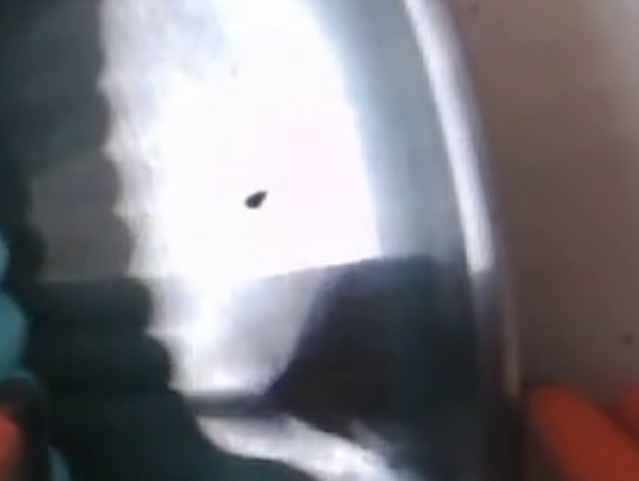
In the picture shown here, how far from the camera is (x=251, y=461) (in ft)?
0.393

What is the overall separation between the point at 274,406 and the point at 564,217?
0.117 ft

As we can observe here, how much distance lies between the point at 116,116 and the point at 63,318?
2.4 centimetres

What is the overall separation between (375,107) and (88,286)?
39 mm

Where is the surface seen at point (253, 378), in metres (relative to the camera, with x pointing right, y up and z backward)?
(-0.007, -0.014, -0.120)

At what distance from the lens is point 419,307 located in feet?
0.376

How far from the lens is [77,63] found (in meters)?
0.121

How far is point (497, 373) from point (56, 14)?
60mm

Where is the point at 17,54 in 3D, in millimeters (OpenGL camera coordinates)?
(-34, 21, -124)

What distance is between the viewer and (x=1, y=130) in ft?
0.413

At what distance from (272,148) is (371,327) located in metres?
0.021

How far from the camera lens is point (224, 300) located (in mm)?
120

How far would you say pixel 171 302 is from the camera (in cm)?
12.2

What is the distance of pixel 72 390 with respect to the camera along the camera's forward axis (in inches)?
5.06

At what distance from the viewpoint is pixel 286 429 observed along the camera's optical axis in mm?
119

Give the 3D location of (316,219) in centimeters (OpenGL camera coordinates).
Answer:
(0.0, 0.2, -11.6)

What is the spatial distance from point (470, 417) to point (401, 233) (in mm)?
19

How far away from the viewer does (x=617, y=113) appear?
0.372 ft
